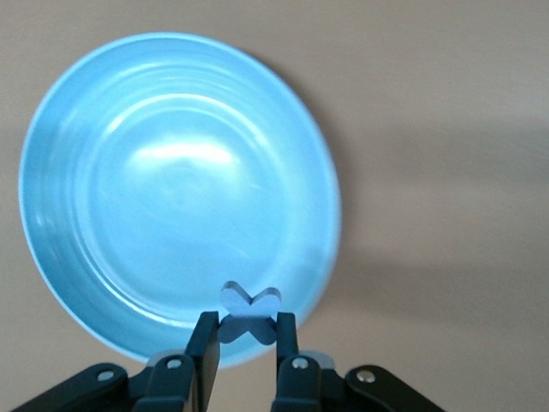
[request] Is the blue x-shaped letter at (x=250, y=311) nearer to the camera than the spot at (x=59, y=115), or the other way round?
[reply] the blue x-shaped letter at (x=250, y=311)
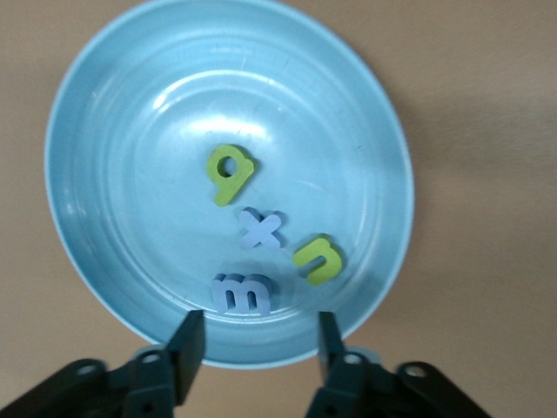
[request] Is the spot at (x=243, y=97) nearer to the camera than the spot at (x=385, y=393), or the other way round?
[reply] the spot at (x=385, y=393)
